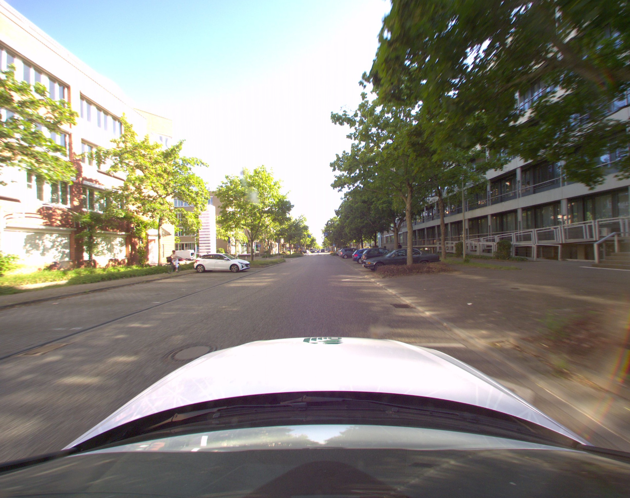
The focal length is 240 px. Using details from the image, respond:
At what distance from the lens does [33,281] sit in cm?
1314

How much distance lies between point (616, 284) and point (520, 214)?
17069 millimetres

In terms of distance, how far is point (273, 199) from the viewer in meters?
22.6

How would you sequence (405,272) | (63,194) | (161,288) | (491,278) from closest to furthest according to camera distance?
(491,278), (161,288), (405,272), (63,194)

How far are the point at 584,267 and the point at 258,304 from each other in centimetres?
1456

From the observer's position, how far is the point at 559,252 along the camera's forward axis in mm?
15173

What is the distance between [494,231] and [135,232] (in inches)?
1413

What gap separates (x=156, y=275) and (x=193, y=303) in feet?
40.0

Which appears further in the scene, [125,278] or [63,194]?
[63,194]

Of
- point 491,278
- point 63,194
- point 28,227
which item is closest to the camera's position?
point 491,278

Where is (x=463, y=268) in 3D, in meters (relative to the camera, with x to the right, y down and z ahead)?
(7.91, 1.14, 12.95)

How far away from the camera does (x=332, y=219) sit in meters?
78.7

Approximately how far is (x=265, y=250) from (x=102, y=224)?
5278 centimetres

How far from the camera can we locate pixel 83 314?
6268 millimetres

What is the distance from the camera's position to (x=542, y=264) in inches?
504

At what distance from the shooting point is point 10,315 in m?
6.40

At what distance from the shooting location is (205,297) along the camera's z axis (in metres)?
8.15

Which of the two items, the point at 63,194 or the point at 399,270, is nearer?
the point at 399,270

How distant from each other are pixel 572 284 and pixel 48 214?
26692mm

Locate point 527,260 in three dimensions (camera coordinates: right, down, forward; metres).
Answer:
(13.30, 0.82, 15.05)

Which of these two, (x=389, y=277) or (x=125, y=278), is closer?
(x=389, y=277)

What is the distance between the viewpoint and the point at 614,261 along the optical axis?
1078 centimetres

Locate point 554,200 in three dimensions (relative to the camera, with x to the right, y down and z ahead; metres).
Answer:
(17.54, -3.50, 17.57)
